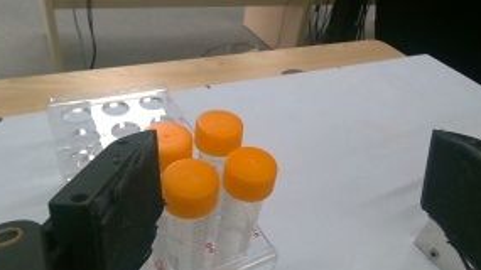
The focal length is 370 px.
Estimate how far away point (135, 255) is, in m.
0.079
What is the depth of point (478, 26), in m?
1.081
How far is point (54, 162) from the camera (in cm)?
28.8
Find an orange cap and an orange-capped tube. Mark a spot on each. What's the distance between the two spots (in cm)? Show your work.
Orange cap: pixel (250, 166), depth ~ 14.1 cm
Orange-capped tube: pixel (174, 134), depth ~ 14.7 cm
Gap across the image ~ 3.3 cm
Depth gap = 14.7 - 14.1 = 0.6 cm
Distance = sqrt(gap across the image**2 + depth gap**2) = sqrt(3.3**2 + 0.6**2) = 3.4 cm
